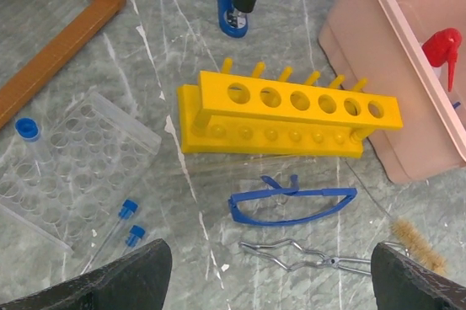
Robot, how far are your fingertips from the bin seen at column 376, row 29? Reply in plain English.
I'd put it at 35.7 centimeters.

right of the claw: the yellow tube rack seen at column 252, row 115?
Nope

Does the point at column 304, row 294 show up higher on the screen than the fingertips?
Nope.

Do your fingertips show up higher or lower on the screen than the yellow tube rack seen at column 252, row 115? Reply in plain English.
The fingertips are lower in the picture.

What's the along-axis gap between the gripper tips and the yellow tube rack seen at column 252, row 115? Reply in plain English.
Something like 20.0 centimeters.

